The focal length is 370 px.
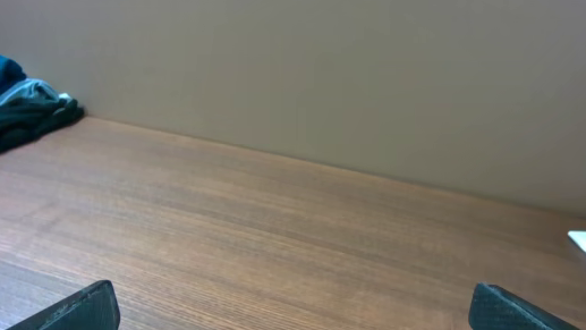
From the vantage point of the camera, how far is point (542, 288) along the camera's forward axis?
39.4 centimetres

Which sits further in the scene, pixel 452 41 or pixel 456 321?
pixel 452 41

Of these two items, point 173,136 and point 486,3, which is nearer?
point 486,3

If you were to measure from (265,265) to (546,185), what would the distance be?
45.0 centimetres

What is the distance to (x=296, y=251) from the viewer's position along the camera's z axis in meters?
0.421

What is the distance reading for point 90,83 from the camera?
71.7cm

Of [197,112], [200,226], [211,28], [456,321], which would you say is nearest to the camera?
[456,321]

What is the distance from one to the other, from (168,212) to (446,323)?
13.37 inches

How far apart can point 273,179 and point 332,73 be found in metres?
0.189

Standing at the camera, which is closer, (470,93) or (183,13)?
(470,93)

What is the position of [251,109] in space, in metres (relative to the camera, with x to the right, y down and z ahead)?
(-0.072, -0.096, 0.638)

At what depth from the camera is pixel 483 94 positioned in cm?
51.7

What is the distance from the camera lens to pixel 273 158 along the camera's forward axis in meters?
0.648

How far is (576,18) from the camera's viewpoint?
44.6cm

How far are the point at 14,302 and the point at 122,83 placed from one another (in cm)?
46.6

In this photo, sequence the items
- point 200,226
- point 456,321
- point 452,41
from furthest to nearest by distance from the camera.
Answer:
point 452,41 > point 200,226 > point 456,321

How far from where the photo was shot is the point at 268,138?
0.654m

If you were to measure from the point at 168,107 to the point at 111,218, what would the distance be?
29.6 centimetres

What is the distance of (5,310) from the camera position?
31.5cm

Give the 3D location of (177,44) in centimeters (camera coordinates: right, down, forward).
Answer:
(-19.5, -20.2, 62.4)

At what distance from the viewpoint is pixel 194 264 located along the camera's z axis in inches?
15.16

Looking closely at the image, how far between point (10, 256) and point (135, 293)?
0.464 ft

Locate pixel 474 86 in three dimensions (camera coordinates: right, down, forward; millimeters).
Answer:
(259, -111, 516)
